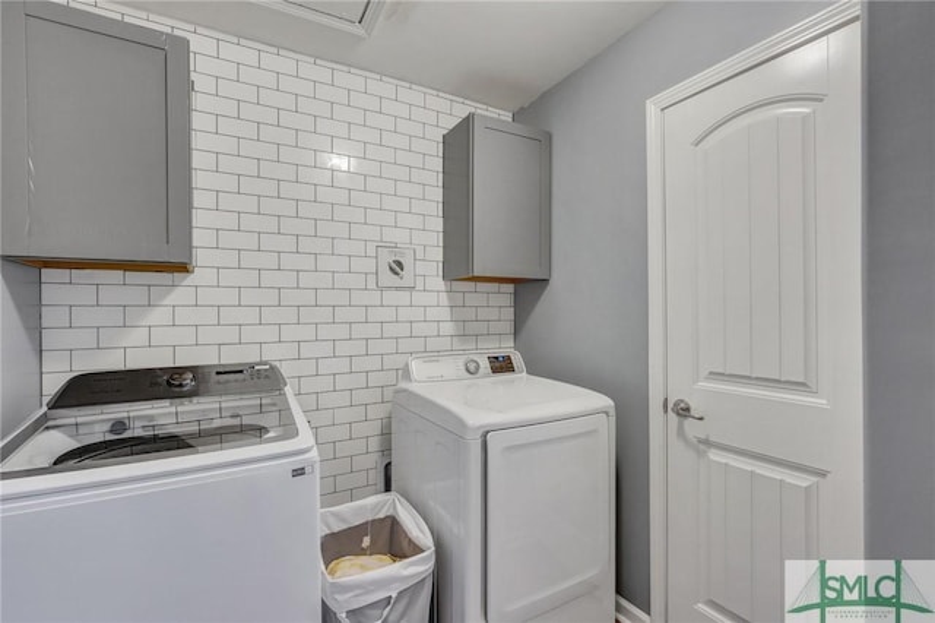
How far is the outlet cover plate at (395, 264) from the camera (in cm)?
223.2
